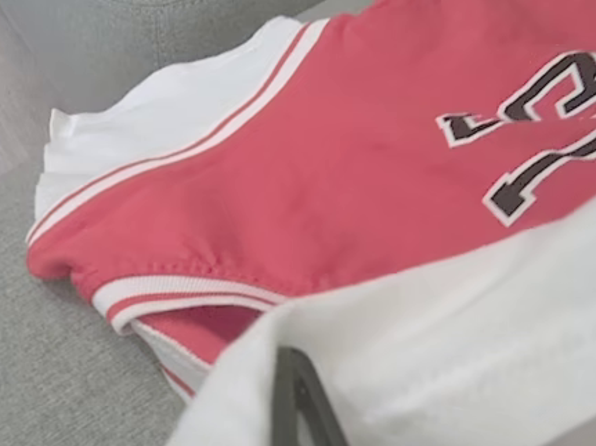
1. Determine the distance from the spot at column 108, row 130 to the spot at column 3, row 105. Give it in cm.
86.8
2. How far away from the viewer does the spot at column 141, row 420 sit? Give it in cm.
18.3
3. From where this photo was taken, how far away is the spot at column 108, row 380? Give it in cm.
19.6
